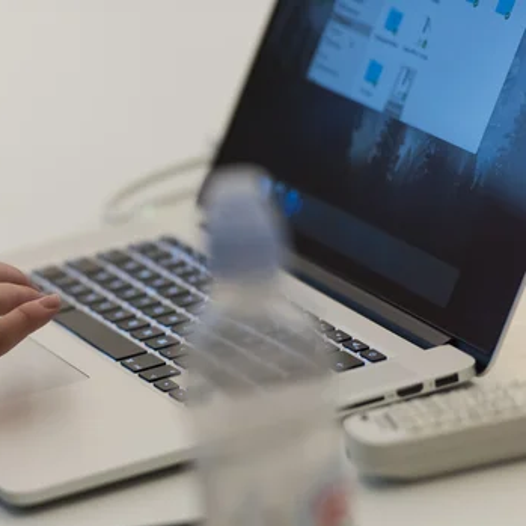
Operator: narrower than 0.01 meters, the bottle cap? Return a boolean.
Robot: False
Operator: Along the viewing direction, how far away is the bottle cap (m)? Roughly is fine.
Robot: Roughly 0.9 meters
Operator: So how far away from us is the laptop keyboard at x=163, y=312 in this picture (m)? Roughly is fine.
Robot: Roughly 1.3 meters
